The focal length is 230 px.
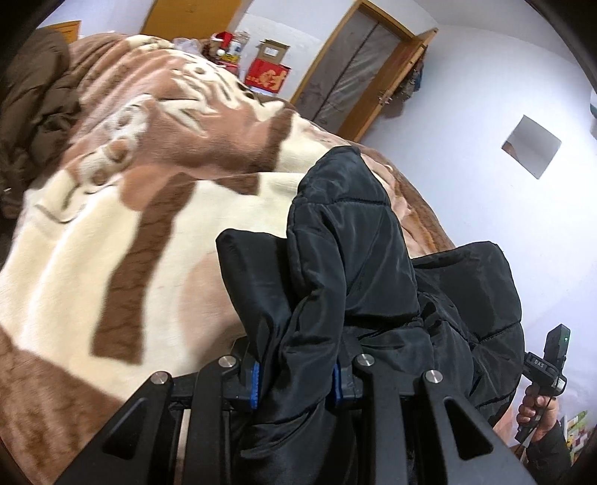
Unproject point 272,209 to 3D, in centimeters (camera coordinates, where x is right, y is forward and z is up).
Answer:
(-4.2, 42.6, 8.7)

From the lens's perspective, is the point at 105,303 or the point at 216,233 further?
the point at 216,233

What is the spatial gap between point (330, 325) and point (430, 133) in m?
2.199

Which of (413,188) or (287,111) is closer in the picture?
(287,111)

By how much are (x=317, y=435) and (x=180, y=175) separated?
442mm

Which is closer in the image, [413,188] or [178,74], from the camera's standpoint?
[178,74]

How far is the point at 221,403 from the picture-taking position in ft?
0.186

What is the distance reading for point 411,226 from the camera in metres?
0.712

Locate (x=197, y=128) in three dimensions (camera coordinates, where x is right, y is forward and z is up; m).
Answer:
(-0.193, 0.378, 0.255)

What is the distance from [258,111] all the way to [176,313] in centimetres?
51.0

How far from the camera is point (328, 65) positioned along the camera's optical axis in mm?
2006

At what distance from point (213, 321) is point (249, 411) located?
0.706 ft

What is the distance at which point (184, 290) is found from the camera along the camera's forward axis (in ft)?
0.866

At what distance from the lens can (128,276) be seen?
232mm

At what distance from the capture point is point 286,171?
0.493 m

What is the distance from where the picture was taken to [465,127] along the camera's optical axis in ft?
3.950

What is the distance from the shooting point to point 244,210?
38.5 cm

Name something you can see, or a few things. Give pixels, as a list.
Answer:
- black quilted jacket (358,261)
- brown puffy coat (33,100)
